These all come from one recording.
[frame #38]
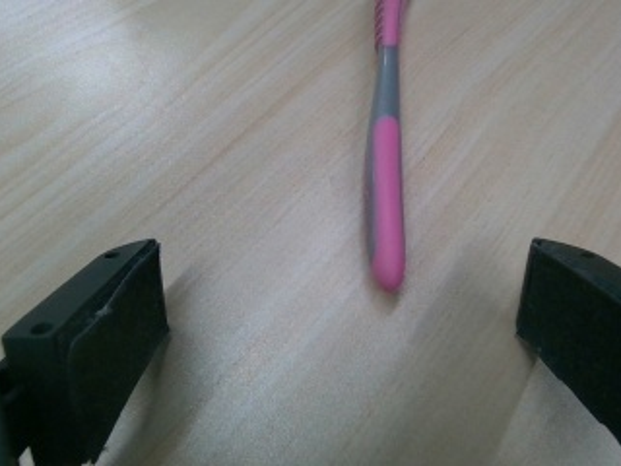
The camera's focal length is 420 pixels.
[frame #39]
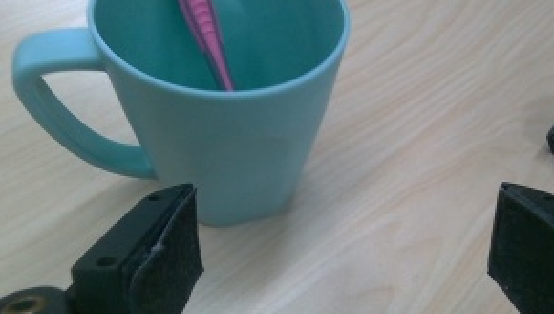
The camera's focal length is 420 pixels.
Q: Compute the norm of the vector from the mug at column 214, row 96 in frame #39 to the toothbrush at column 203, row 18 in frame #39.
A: Around 6 cm, point to point.
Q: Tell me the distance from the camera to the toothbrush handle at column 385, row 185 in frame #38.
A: About 11 cm from the camera.
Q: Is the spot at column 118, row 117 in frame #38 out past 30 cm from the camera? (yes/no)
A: No
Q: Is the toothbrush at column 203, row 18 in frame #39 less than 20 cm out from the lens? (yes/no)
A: Yes
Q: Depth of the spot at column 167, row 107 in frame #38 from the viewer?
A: Maybe 13 cm.
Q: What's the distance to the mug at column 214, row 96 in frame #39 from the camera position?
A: It's 12 cm away.
